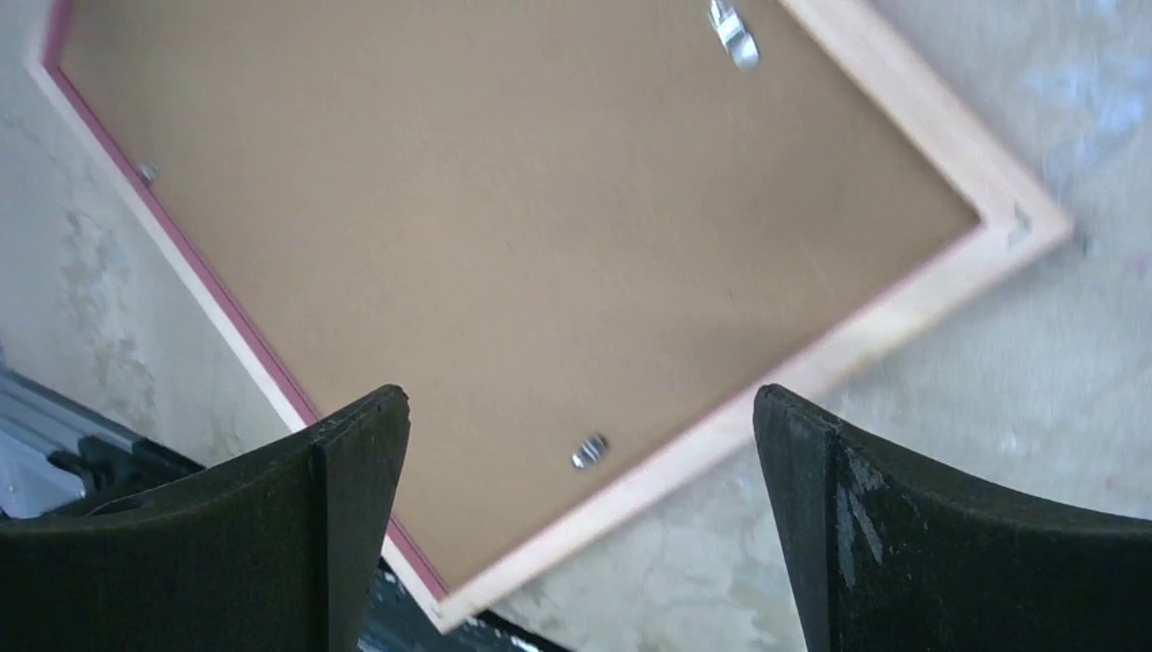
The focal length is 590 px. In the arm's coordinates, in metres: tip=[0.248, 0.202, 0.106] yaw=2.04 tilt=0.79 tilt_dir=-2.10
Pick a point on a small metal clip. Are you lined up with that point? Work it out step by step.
Small metal clip: at (730, 27)
Going straight down, the gripper lands at: (695, 324)
Error right in the image: about 0.008 m
Error up in the image: about 0.102 m
Image right, in the arm's axes = (cos(yaw), sin(yaw)) = (cos(2.04), sin(2.04)) = (-0.452, 0.892)
Image up, in the arm's axes = (-sin(yaw), cos(yaw)) = (-0.892, -0.452)
Move = error right * image right + error up * image up = 0.008 * (-0.452, 0.892) + 0.102 * (-0.892, -0.452) = (-0.095, -0.039) m
Target = tip + move = (0.248, 0.202) + (-0.095, -0.039) = (0.153, 0.163) m
Length of the move = sqrt((-0.095)^2 + (-0.039)^2) = 0.103 m
Lined up (within 0.02 m)? 0.103 >= 0.02, so no
